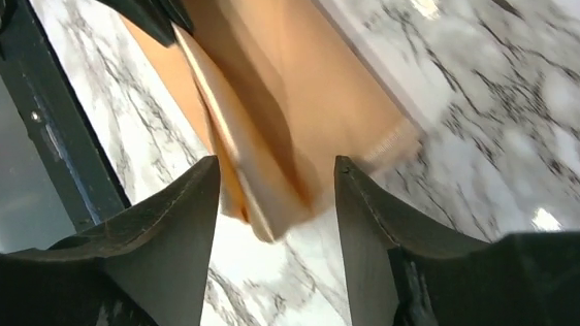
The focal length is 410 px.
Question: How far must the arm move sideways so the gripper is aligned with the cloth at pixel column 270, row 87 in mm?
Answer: 3 millimeters to the left

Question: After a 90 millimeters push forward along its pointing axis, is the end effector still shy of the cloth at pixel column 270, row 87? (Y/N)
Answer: N

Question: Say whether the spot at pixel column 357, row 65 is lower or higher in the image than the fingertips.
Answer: higher

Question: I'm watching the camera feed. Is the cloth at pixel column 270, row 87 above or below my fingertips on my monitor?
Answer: above

